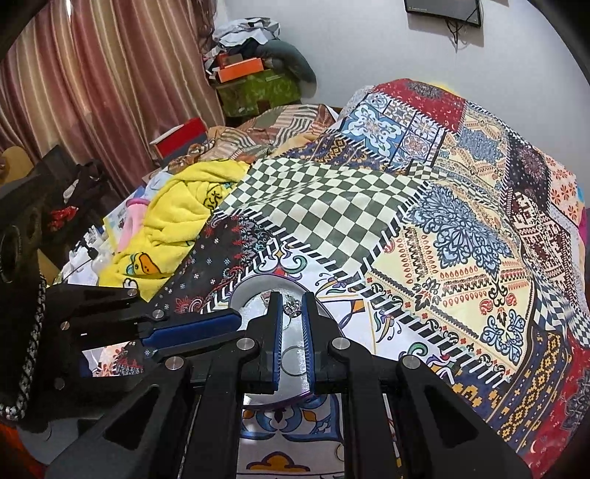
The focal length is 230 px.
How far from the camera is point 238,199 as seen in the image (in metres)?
0.321

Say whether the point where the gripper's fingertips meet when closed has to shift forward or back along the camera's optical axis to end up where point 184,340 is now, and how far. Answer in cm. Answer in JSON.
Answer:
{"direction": "back", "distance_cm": 2.3}

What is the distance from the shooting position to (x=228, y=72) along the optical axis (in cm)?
108.1

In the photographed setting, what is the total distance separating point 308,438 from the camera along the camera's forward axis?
115mm

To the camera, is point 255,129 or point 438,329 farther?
point 255,129

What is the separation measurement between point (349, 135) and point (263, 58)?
3.943ft

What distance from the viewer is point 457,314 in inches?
5.25

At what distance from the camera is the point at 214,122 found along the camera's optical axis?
1.516 meters

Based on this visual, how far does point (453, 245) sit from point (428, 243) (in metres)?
0.025

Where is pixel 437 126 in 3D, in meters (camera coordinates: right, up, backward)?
(0.353, 0.274, -0.394)

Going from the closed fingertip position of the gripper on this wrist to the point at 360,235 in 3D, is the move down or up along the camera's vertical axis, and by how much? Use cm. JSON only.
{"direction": "up", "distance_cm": 4.4}

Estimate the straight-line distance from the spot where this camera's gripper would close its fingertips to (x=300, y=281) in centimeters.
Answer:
6.8

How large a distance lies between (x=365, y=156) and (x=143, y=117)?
1.602m

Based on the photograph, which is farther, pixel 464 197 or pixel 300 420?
pixel 464 197

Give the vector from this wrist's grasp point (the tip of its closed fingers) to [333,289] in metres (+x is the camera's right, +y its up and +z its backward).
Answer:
(0.039, -0.002, -0.059)

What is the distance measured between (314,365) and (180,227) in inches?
15.01

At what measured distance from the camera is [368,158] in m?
0.393

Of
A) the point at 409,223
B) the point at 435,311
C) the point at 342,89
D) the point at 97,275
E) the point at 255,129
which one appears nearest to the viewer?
the point at 435,311

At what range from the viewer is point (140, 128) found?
1.221 meters

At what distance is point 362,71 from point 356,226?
4.578ft

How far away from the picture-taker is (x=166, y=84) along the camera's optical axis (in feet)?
3.859

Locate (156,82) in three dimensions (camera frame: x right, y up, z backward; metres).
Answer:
(-0.934, 1.157, -1.123)

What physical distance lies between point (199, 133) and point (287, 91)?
757 millimetres

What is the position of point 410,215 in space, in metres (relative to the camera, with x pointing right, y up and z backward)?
(0.113, 0.026, -0.186)

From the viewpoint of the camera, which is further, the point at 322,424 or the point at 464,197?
the point at 464,197

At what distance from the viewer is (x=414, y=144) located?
40.3cm

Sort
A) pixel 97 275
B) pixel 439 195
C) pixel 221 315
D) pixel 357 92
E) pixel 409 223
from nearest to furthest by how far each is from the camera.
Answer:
pixel 221 315 < pixel 409 223 < pixel 439 195 < pixel 97 275 < pixel 357 92
